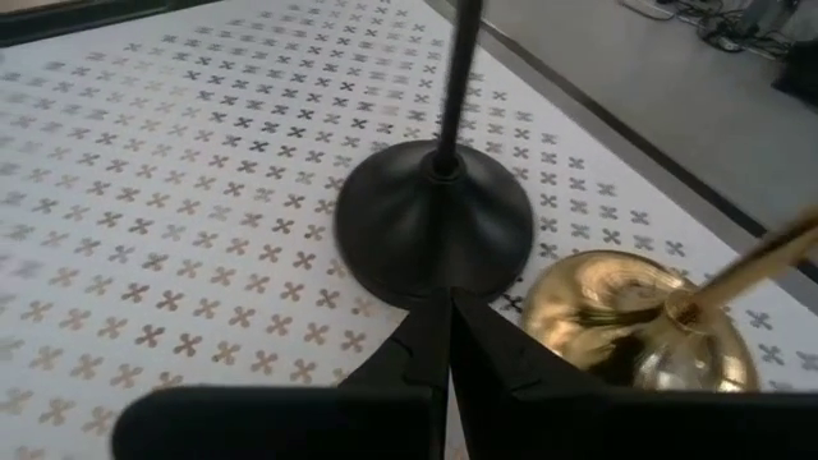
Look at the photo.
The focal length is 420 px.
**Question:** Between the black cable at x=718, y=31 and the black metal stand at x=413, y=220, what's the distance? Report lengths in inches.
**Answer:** approx. 114.1 in

